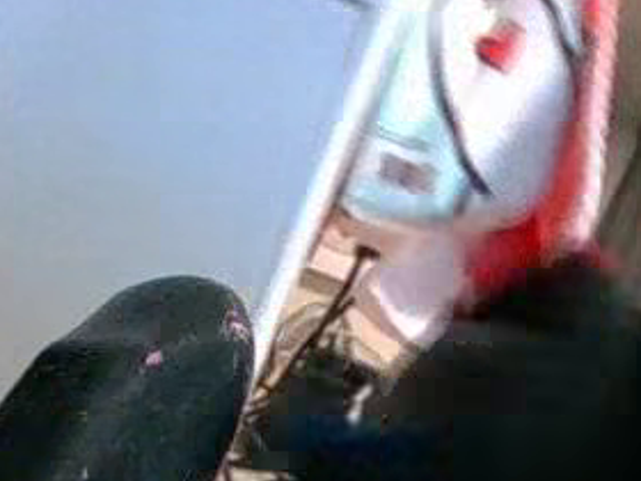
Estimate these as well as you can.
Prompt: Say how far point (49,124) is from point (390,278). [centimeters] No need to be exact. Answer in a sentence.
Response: As the crow flies, point (49,124) to point (390,278) is 13 centimeters.

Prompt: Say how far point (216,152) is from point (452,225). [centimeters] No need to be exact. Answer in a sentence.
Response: As the crow flies, point (216,152) to point (452,225) is 10 centimeters.

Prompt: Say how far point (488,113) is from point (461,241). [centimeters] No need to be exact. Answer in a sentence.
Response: As the crow flies, point (488,113) to point (461,241) is 5 centimeters.

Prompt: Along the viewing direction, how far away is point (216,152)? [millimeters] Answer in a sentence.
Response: The range from the camera to point (216,152) is 306 millimeters.

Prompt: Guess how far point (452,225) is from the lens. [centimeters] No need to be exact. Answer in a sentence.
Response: Point (452,225) appears at a camera distance of 35 centimeters.

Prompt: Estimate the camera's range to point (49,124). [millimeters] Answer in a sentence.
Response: Relative to the camera, point (49,124) sits at a depth of 306 millimeters.

